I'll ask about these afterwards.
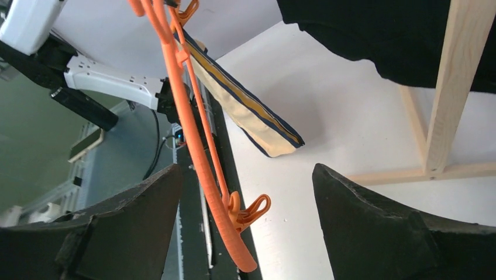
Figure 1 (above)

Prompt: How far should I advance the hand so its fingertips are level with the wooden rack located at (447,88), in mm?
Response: 96 mm

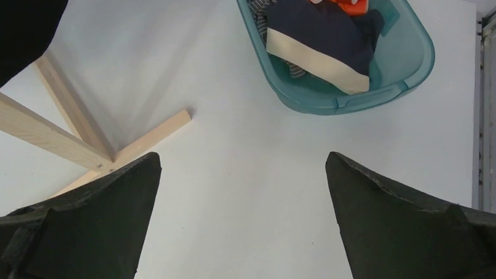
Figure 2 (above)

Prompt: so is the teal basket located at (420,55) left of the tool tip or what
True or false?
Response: false

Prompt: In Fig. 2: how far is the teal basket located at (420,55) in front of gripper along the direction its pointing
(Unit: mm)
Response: 215 mm

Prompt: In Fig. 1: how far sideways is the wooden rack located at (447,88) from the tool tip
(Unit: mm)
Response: 179 mm to the right

